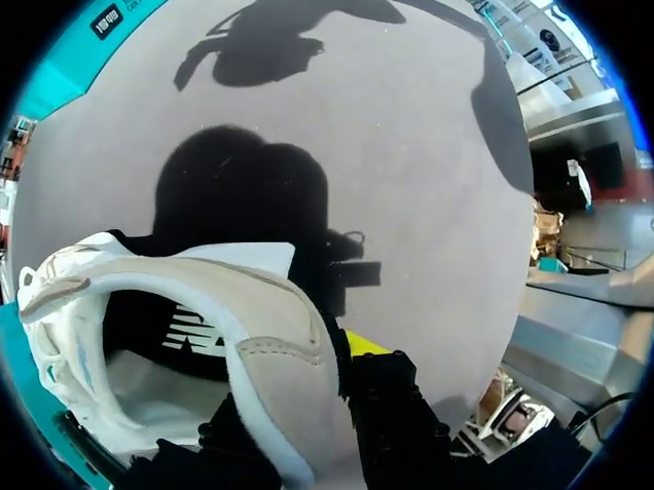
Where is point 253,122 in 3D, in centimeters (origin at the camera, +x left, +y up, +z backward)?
(5.3, 8.9, -13.4)

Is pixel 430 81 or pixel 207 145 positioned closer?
pixel 207 145

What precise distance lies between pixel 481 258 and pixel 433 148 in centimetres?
11.2

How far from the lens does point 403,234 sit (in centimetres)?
15.4

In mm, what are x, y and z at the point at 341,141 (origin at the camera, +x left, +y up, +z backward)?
(-11, 75, -145)

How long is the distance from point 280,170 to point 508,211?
0.236 metres

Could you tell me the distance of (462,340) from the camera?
17.1cm

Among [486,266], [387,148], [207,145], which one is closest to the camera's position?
[207,145]

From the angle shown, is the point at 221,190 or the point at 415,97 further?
the point at 415,97

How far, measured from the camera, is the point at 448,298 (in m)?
0.164

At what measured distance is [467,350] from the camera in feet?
0.569

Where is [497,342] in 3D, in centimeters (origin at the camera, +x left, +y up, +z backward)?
(-20.8, -11.7, -18.4)

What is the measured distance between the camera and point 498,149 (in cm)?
17.4

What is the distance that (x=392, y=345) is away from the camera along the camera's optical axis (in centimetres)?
15.6

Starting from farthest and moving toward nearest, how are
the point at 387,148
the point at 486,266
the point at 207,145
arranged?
the point at 486,266 > the point at 387,148 > the point at 207,145

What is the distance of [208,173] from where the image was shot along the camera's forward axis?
13.0cm

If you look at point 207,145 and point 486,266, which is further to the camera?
point 486,266

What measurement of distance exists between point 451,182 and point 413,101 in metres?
0.082

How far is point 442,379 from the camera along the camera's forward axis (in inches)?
6.68

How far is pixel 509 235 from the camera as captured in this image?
178 mm

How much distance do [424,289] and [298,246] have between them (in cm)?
10.3

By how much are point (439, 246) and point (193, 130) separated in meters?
0.214

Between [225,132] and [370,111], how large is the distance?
112 mm
